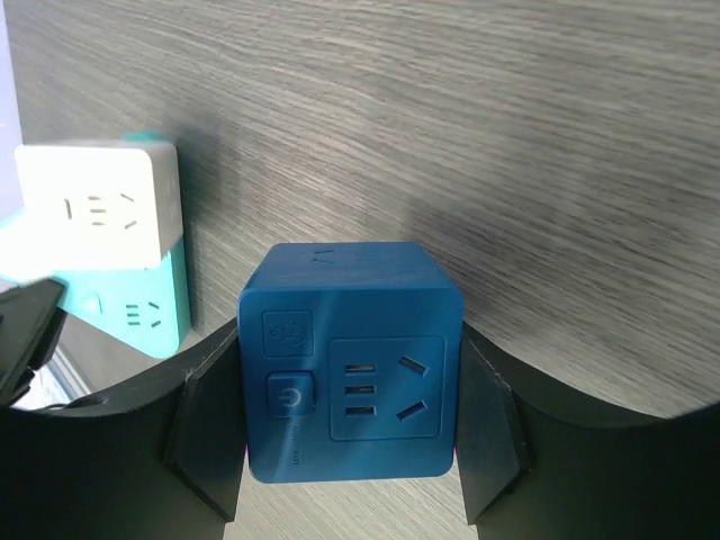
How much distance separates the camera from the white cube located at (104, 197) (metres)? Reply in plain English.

From the lens, the white cube located at (104, 197) is about 0.220 m away.

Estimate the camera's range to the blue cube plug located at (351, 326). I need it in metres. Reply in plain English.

The blue cube plug located at (351, 326) appears at a camera distance of 0.110 m.

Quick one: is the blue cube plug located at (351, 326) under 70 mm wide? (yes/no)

yes

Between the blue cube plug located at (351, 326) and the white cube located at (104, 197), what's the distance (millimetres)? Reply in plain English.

Measured in 3D, the distance from the blue cube plug located at (351, 326) to the white cube located at (104, 197) is 176 mm.

